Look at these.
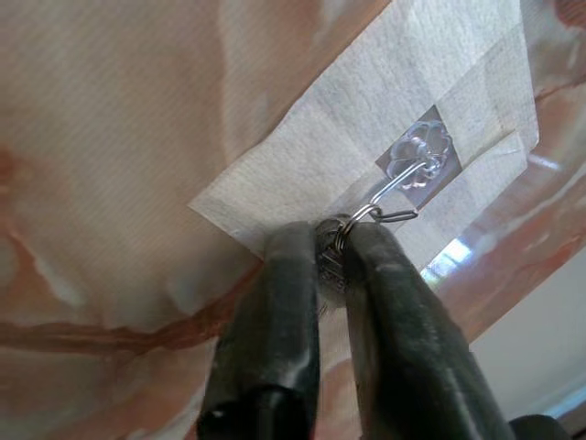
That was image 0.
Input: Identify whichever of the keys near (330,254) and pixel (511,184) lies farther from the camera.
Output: It's pixel (511,184).
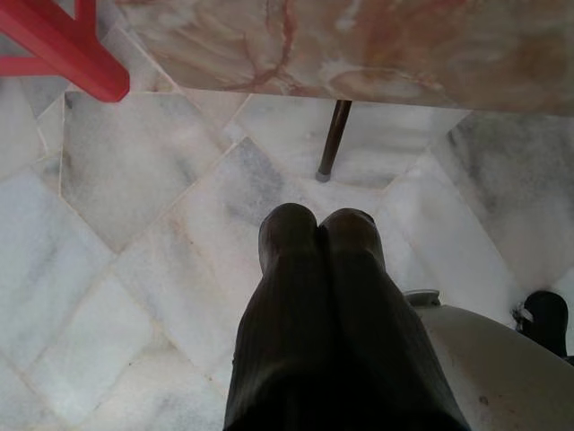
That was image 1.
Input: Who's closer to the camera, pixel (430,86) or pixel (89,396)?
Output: Pixel (430,86) is nearer the lens.
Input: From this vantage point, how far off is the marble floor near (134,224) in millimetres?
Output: The depth is 679 millimetres.
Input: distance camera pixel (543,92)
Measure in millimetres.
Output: I'd estimate 341 millimetres.
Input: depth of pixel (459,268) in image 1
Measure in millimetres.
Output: 625 millimetres, roughly.
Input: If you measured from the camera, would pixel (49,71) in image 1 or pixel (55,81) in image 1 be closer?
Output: Looks like pixel (49,71) in image 1.
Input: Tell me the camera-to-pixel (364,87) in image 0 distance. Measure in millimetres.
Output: Roughly 91 millimetres.
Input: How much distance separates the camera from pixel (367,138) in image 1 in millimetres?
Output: 650 millimetres from the camera.
